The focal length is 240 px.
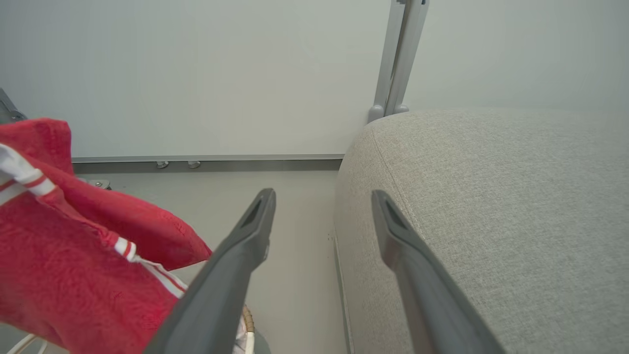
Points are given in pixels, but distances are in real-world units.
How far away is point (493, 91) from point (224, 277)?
0.814 meters

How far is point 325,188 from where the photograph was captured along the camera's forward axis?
2.552 feet

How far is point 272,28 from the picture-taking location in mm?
530

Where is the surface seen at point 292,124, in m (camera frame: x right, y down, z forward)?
(-0.066, -0.204, 0.686)

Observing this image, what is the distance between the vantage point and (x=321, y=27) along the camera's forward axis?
53.3 cm

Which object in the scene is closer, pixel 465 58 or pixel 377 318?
pixel 377 318

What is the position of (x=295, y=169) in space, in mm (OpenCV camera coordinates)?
(-71, -94, 850)

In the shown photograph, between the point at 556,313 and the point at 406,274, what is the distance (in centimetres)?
15.5

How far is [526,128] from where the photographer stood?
1.002 ft

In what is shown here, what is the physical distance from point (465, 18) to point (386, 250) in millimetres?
678

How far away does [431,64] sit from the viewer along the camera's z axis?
0.587 metres

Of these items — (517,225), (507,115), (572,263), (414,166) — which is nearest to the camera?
(572,263)

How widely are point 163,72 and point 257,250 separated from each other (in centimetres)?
68.9

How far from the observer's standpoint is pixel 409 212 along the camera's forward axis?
24.1cm

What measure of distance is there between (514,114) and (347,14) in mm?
397

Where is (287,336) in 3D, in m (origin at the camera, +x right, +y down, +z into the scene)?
(-0.054, 0.274, 0.465)

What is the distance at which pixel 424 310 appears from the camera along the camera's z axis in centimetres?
6.2

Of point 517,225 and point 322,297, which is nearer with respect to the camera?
point 517,225

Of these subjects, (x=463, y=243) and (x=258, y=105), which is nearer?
(x=463, y=243)

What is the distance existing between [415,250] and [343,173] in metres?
0.346

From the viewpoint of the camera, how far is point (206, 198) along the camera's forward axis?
0.736 metres

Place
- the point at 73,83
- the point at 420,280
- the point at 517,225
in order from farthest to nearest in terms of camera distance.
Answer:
the point at 73,83, the point at 517,225, the point at 420,280

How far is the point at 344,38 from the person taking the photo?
548 mm
